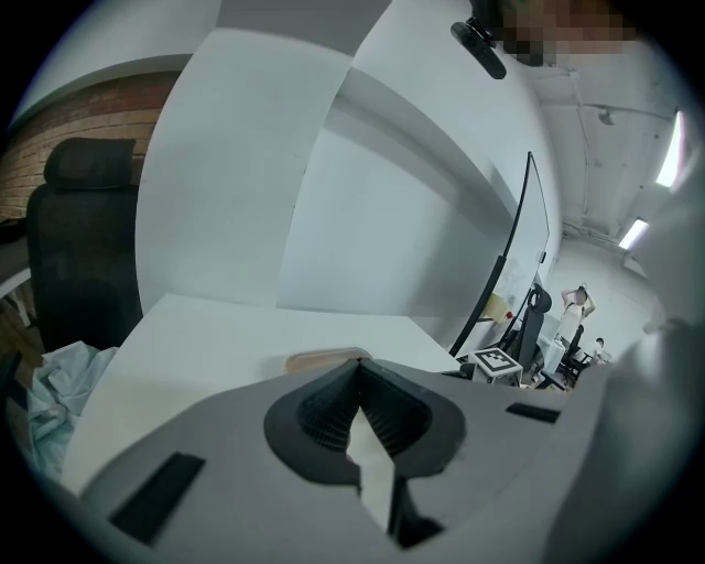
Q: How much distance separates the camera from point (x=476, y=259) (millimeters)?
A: 1016mm
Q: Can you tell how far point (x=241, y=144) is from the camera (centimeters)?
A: 25.3cm
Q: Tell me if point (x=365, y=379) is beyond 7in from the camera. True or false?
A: false
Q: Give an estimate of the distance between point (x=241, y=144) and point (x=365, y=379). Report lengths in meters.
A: 0.455m
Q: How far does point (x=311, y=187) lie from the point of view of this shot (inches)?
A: 19.8in
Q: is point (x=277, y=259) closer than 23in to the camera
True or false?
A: true
